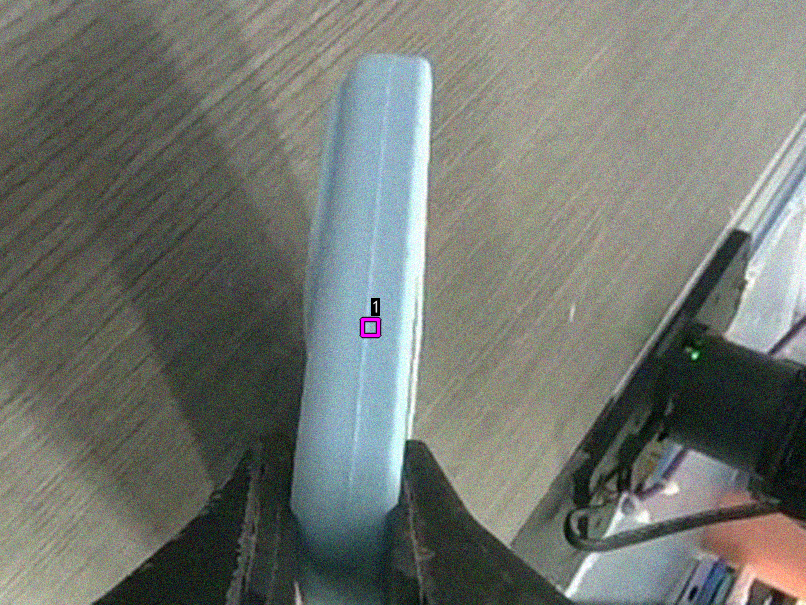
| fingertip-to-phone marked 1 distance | 36 mm. |
